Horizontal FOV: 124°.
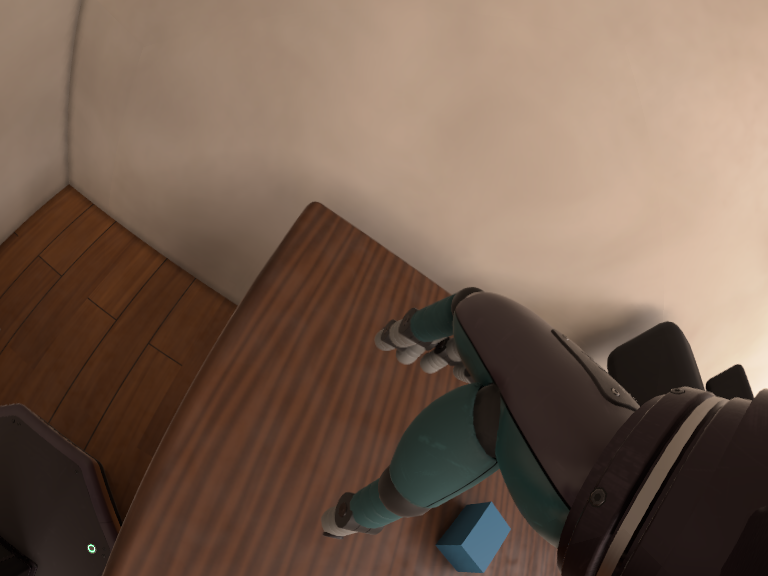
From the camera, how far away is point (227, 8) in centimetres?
51.1

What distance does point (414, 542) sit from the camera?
308mm

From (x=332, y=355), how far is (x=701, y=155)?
801 mm

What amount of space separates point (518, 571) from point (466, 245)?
2.179 ft

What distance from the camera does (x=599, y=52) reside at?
44.5 cm

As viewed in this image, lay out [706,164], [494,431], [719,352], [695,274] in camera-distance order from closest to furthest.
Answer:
[494,431], [706,164], [695,274], [719,352]

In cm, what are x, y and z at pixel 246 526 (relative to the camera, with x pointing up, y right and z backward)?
(-19.9, -11.5, -23.6)

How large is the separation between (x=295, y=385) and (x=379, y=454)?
11.5 cm

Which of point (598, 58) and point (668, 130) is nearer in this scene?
point (598, 58)

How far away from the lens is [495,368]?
0.317 ft

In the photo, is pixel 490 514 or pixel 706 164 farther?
pixel 706 164

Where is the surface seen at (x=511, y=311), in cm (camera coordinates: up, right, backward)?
(-0.8, 4.3, -11.4)

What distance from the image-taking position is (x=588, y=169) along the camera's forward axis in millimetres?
605

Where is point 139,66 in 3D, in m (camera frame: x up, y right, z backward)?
(0.547, -0.604, -0.613)

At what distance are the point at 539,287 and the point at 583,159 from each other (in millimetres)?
352

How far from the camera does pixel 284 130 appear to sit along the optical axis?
0.70 m

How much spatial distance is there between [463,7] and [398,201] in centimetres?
43.0

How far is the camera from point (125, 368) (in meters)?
0.84

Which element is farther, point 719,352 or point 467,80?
point 719,352

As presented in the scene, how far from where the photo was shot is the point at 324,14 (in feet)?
1.67

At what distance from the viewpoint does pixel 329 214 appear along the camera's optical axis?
49.6 cm

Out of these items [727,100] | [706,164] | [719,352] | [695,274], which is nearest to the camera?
[727,100]

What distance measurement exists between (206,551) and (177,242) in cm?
104.3
